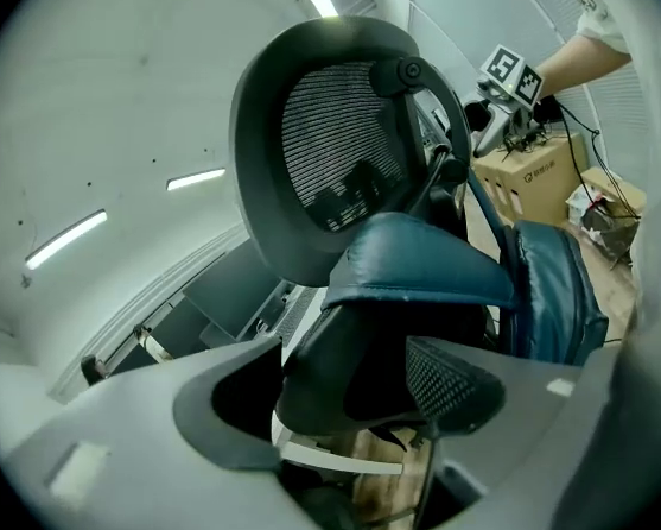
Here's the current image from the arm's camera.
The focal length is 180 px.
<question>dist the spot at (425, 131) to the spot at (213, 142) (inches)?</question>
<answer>146.7</answer>
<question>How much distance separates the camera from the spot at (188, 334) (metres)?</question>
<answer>0.849</answer>
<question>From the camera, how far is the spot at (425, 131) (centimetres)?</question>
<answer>242.5</answer>
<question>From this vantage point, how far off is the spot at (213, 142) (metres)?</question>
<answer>2.416</answer>
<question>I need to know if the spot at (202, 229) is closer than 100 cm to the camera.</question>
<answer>No.</answer>
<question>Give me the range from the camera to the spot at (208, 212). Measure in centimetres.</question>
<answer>317.8</answer>
